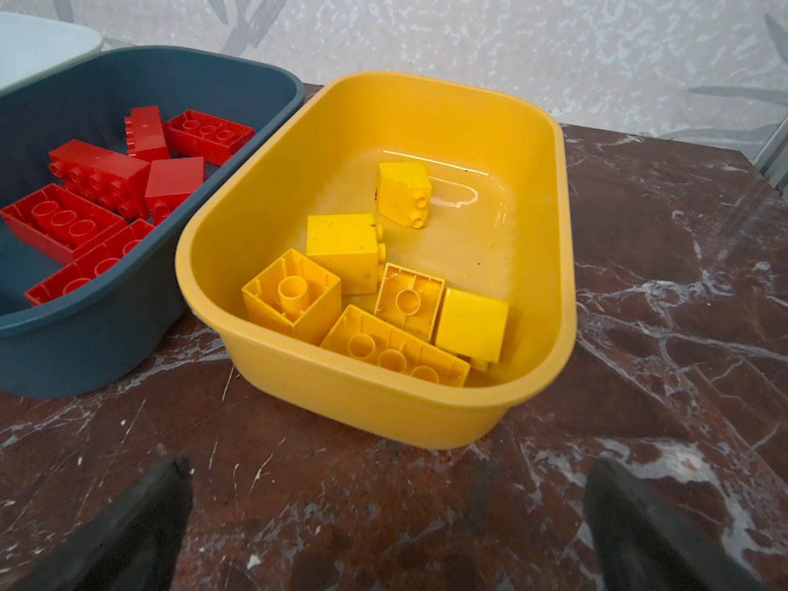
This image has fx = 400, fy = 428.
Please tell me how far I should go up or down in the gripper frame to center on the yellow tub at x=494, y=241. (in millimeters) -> down 34 millimeters
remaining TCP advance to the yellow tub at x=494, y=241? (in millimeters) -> about 189 millimeters
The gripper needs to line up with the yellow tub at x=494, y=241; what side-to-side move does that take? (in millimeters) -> right 75 millimeters
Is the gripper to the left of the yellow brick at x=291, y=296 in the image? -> no
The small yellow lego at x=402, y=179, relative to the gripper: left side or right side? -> right
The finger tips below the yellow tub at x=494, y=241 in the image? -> yes
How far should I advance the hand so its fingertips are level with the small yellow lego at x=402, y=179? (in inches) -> about 7.5 inches
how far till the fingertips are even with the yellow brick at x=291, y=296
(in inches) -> about 3.8 inches
